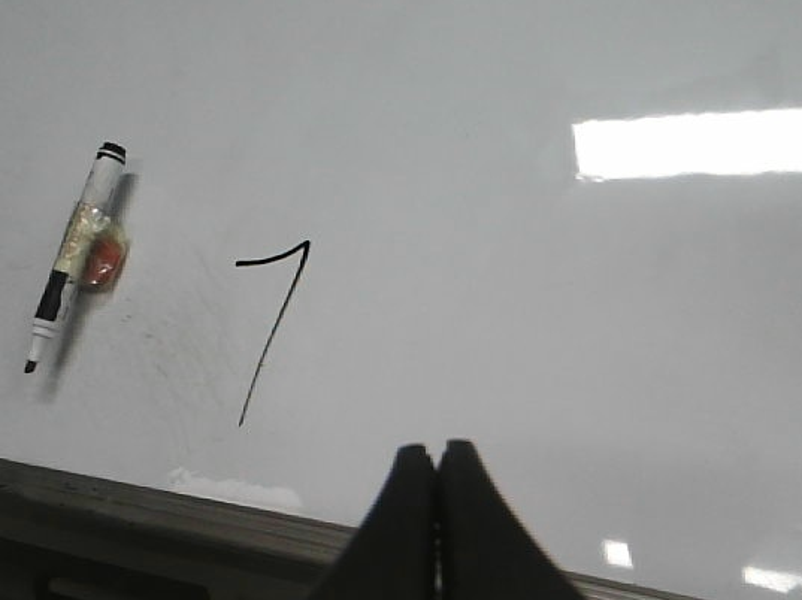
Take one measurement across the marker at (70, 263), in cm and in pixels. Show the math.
Real size ≈ 13.6 cm
Edge pixels: (26, 372), (120, 146)
Size in pixels = √((120 - 26)² + (372 - 146)²) = 245 px
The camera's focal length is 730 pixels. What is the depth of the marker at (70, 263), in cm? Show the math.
Distance = focal length · real size / size in pixels = 730 · 13.6 / 245 = 40.5 cm
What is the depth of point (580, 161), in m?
0.349
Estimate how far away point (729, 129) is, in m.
0.330
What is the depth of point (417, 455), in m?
0.110
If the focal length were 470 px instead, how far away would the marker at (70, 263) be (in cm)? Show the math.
Distance = focal length · real size / size in pixels = 470 · 13.6 / 245 = 26.1 cm
